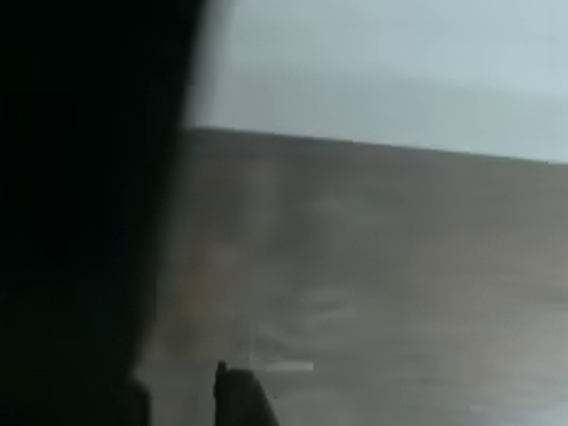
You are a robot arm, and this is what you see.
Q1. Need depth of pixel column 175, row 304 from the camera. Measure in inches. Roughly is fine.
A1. 4in.

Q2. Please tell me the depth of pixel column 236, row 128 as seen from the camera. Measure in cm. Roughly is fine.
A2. 10cm.

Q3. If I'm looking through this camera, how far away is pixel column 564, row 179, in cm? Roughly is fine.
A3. 10cm.

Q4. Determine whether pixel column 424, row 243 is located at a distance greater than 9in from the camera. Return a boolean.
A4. False

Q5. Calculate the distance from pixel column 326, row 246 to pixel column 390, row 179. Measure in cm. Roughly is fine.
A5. 1cm.

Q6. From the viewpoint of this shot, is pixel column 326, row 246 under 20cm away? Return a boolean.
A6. True

